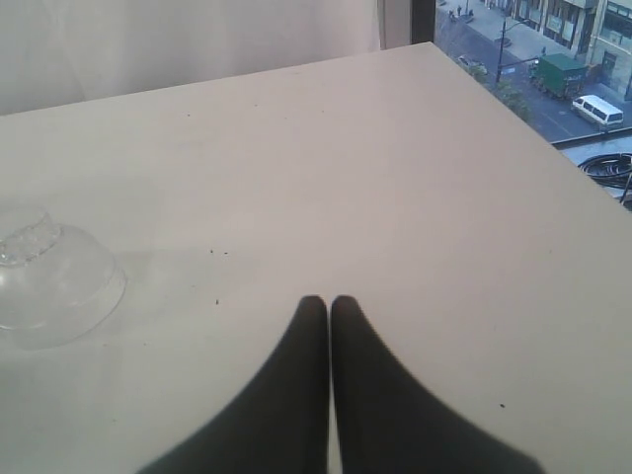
Is the cap at x=49, y=276 on the left or right of the gripper as seen in the photo?
=> Left.
How far forward of the tool tip is the cap at x=49, y=276, along the tool axis? Roughly is fine.
=> About 205 mm.
